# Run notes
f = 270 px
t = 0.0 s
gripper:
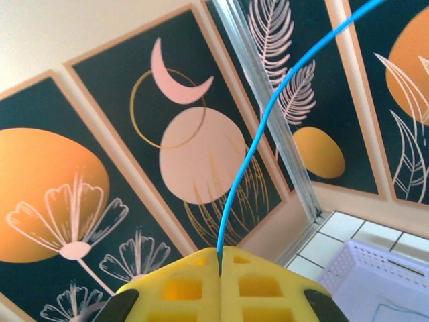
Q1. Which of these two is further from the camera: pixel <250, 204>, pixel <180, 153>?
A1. Pixel <250, 204>

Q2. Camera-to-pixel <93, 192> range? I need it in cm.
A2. Around 56.2 cm

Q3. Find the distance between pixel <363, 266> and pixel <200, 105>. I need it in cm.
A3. Around 57.3 cm

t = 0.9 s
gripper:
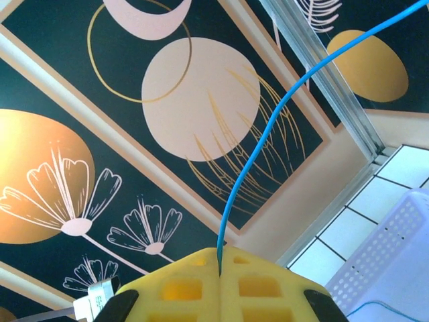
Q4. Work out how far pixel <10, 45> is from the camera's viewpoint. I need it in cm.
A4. Around 43.0 cm

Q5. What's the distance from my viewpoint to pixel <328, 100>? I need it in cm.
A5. Around 63.3 cm

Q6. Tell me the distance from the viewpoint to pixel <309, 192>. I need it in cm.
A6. Around 68.7 cm

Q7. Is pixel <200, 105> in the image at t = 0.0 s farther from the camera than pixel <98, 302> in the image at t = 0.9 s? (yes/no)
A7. Yes

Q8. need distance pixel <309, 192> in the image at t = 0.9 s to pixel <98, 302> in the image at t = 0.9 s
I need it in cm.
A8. Around 56.4 cm

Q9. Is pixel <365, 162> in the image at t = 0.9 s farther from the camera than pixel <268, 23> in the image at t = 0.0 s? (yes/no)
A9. Yes

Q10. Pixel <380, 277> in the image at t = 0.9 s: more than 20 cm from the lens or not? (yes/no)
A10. Yes

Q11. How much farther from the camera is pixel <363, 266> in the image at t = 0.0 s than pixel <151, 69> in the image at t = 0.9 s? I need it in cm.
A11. 14.8 cm

